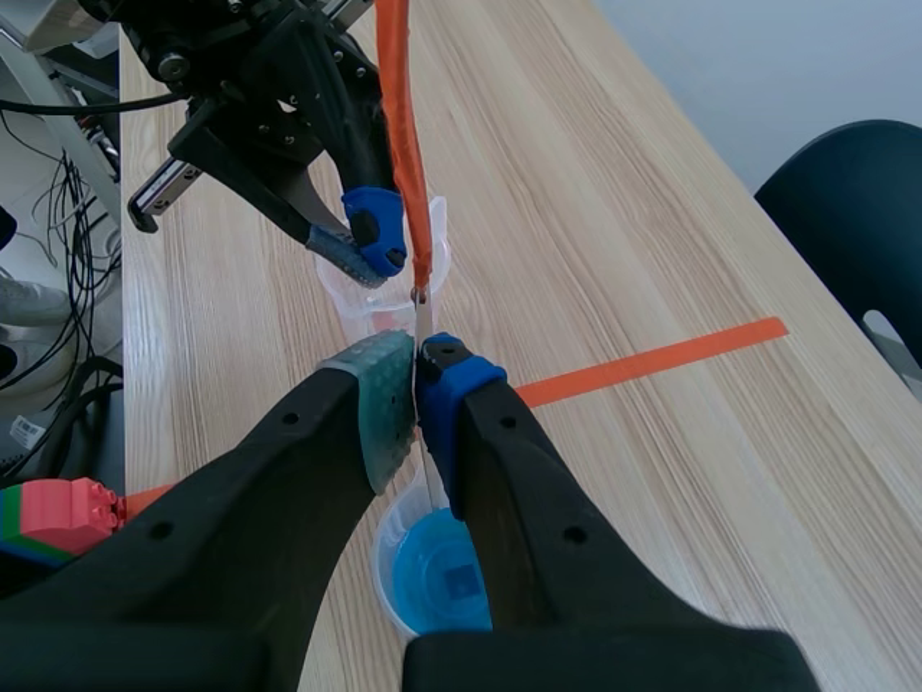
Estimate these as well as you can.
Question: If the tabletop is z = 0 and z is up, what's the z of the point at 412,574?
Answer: 0.034 m

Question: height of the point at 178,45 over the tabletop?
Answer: 0.284 m

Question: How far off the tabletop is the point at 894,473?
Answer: 0.000 m

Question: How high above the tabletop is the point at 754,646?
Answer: 0.348 m

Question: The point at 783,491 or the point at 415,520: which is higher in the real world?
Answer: the point at 415,520

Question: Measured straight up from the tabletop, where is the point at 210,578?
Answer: 0.329 m

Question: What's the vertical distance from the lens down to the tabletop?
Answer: 0.399 m

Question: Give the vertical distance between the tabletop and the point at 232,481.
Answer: 0.326 m

